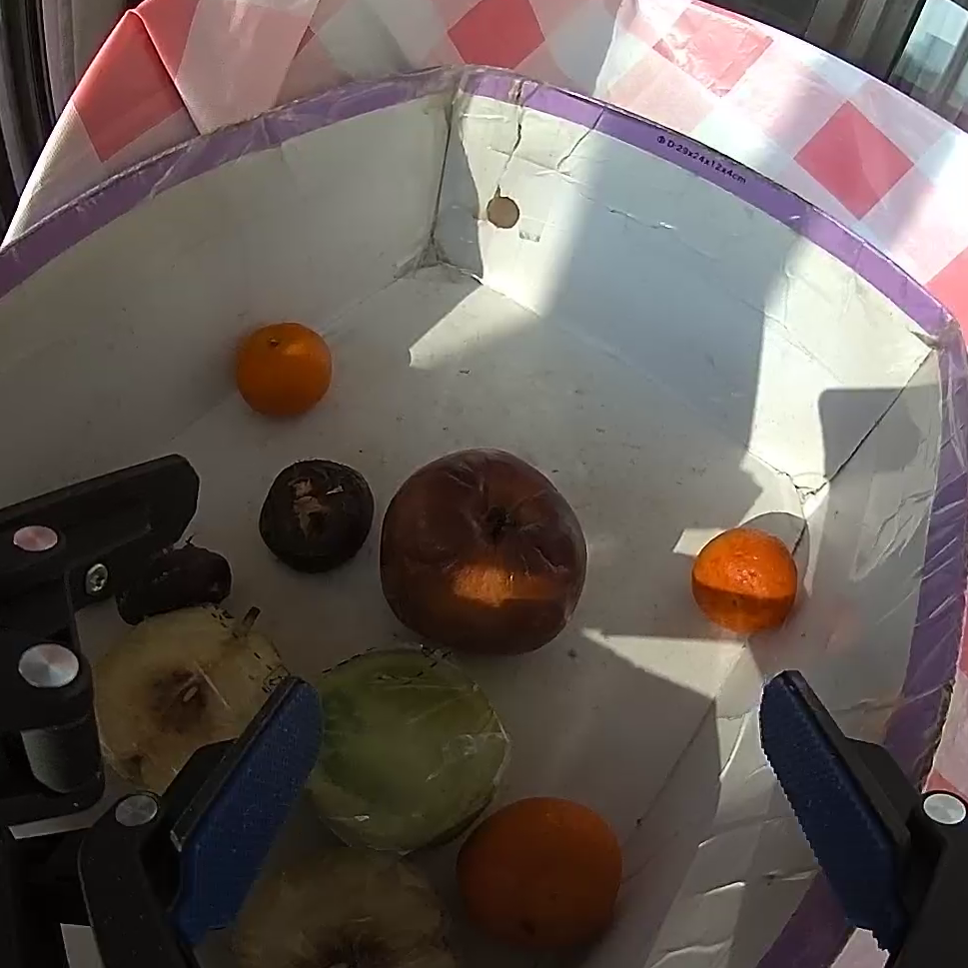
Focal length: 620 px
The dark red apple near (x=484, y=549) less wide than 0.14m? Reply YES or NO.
YES
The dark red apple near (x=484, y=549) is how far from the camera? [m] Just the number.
0.170
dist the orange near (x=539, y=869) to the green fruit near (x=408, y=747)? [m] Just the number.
0.047
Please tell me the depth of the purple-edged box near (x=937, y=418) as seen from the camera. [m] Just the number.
0.168
